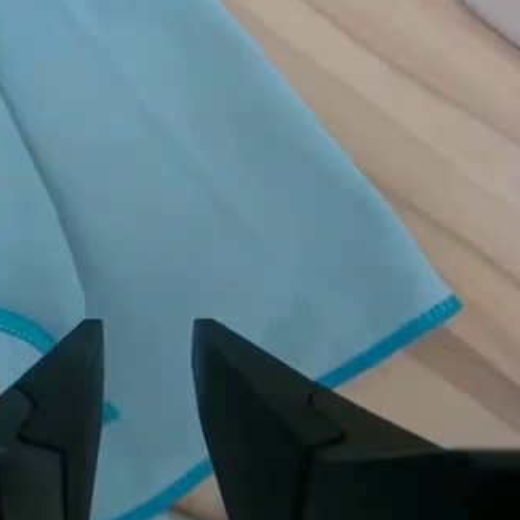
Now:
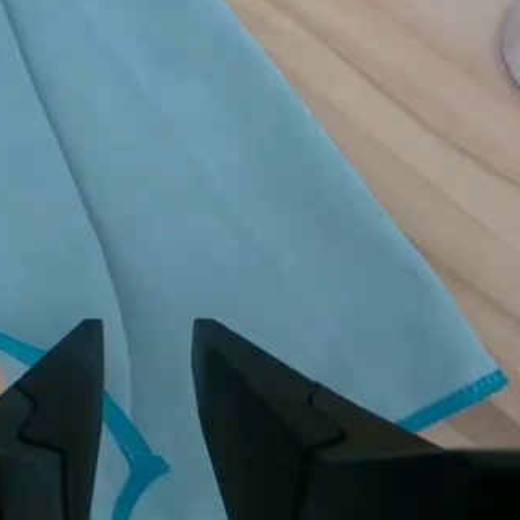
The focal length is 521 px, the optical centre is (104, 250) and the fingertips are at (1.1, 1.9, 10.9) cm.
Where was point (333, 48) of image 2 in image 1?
out of view
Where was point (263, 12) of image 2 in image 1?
out of view
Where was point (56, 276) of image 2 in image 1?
[7, 237]
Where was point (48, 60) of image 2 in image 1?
out of view
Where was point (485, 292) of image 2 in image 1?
[433, 215]
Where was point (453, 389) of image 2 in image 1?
[409, 319]
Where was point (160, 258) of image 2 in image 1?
[115, 213]
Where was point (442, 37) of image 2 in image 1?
out of view
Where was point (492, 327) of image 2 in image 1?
[440, 249]
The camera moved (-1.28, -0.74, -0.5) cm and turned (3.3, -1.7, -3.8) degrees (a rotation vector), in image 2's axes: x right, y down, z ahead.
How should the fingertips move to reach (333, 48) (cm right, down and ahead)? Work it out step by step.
Same point in image 1: out of view, so can't triangulate
Depth by eye ~ 20.7 cm
Right of the camera = (x - centre x) * depth / focal length = (333 - 104) * 20.7 / 521 = 9.1 cm
Down from the camera = (y - centre y) * depth / focal length = (48 - 250) * 20.7 / 521 = -8.0 cm
From the fingertips = (right, down, depth) - fingertips = (9.1, -8.0, 20.7) - (1.1, 1.9, 10.9) = (8.0, -9.9, 9.8) cm
Between the fingers? no
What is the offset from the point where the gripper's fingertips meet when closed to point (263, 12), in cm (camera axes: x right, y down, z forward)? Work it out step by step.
Same point in image 1: out of view, so can't triangulate
Depth by eye ~ 21.4 cm
Right of the camera = (x - centre x) * depth / focal length = (263 - 104) * 21.4 / 521 = 6.5 cm
Down from the camera = (y - centre y) * depth / focal length = (12 - 250) * 21.4 / 521 = -9.8 cm
From the fingertips = (right, down, depth) - fingertips = (6.5, -9.8, 21.4) - (1.1, 1.9, 10.9) = (5.4, -11.7, 10.5) cm
Between the fingers? no
